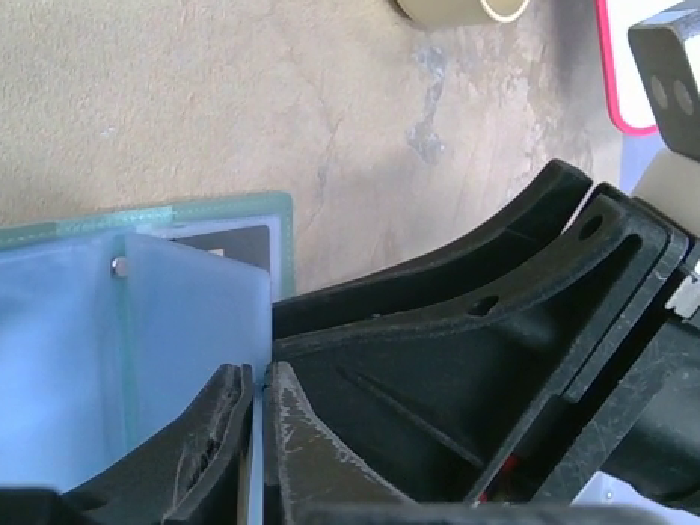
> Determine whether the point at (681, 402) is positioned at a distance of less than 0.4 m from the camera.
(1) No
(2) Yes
(2)
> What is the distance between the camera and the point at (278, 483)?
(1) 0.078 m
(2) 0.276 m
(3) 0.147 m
(1)
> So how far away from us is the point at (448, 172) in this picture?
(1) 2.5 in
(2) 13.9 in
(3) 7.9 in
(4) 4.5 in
(2)
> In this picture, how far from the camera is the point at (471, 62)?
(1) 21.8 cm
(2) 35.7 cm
(2)
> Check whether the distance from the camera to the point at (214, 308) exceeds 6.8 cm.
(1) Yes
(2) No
(1)
